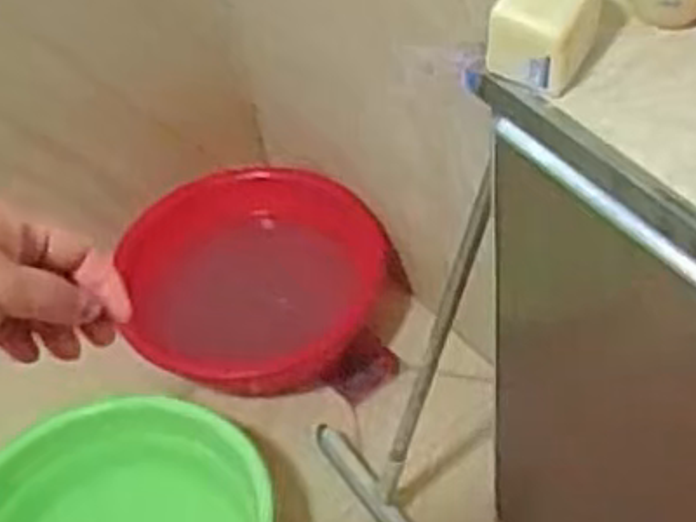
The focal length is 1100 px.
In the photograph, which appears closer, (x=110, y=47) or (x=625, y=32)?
(x=625, y=32)

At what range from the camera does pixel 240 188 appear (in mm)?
1710

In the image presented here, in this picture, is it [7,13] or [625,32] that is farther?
[7,13]

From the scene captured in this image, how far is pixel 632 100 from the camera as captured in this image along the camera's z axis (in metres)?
0.773

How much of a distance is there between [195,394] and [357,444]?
23.7 centimetres

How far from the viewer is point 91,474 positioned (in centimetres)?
143.6

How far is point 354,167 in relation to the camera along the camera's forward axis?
1.670 metres

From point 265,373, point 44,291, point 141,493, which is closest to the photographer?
point 44,291

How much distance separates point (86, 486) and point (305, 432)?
288 millimetres

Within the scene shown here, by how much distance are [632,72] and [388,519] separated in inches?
32.82

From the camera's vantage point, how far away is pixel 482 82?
2.598 feet

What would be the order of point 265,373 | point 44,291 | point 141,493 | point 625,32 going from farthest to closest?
point 265,373
point 141,493
point 625,32
point 44,291

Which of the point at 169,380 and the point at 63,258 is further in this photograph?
the point at 169,380

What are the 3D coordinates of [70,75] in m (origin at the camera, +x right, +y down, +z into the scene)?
(-0.354, -0.245, 1.571)

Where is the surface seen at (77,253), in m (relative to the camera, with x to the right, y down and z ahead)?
(-0.134, -0.004, 0.613)

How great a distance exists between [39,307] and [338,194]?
3.749 ft

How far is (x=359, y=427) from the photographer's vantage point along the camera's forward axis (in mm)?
1525

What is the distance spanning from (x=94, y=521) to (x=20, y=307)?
2.888 feet

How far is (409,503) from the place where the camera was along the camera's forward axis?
4.801ft

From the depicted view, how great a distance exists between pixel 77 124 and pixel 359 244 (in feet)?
1.362

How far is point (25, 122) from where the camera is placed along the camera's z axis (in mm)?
1567

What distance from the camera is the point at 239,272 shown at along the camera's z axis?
1.656m

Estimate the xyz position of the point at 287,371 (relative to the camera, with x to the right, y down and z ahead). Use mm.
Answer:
(-78, 155, 1598)
